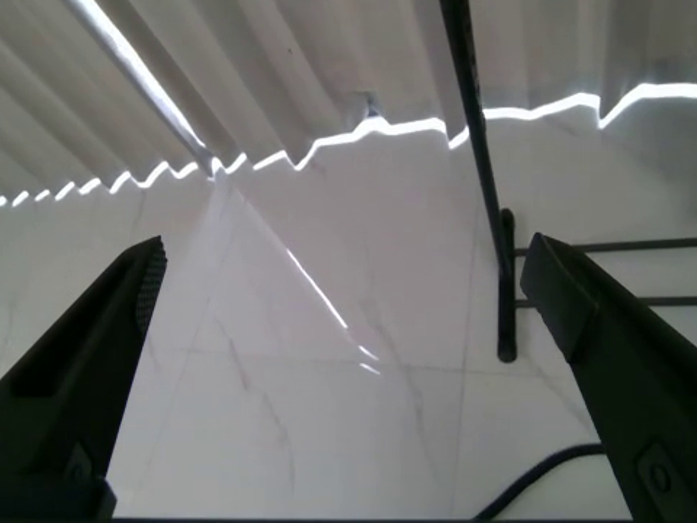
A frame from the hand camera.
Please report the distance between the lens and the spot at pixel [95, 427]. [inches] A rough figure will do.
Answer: 6 in
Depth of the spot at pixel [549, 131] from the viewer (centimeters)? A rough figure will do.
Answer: 136 cm
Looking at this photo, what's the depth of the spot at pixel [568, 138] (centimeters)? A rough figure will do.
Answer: 132 cm
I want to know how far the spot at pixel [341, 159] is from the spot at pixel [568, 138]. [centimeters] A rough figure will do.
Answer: 67 cm
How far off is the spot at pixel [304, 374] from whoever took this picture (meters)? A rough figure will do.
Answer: 1.20 m
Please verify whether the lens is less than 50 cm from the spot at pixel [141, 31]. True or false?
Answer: false
